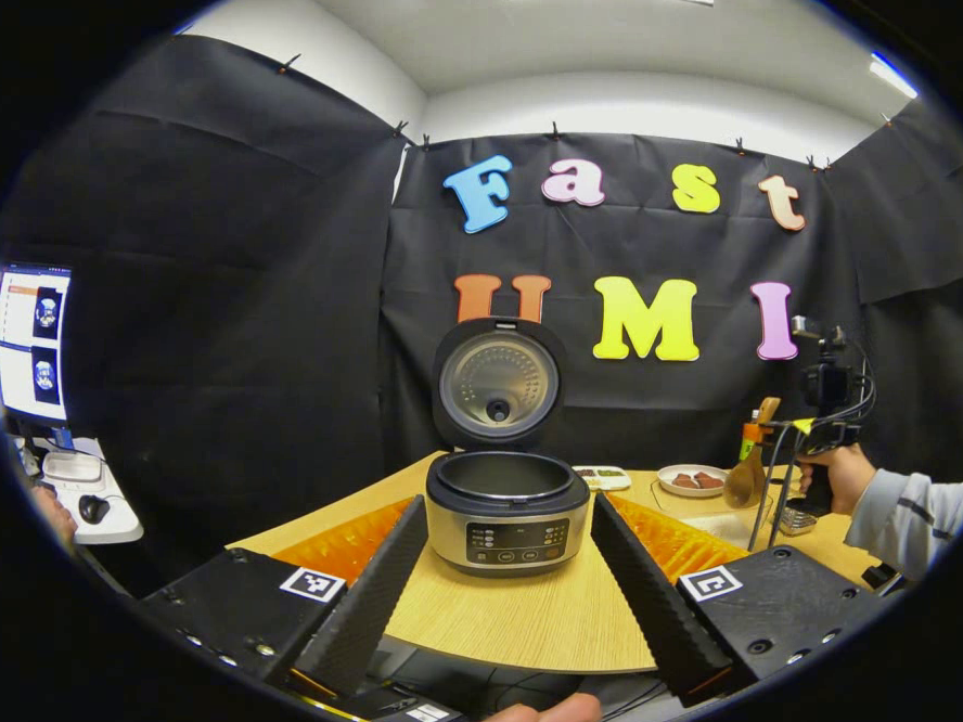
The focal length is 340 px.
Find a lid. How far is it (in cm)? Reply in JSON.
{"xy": [501, 353], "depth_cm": 52.1}
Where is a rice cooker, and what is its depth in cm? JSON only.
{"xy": [476, 497], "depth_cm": 37.6}
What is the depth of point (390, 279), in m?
1.129
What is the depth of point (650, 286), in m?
1.022
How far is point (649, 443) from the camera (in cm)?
94.9
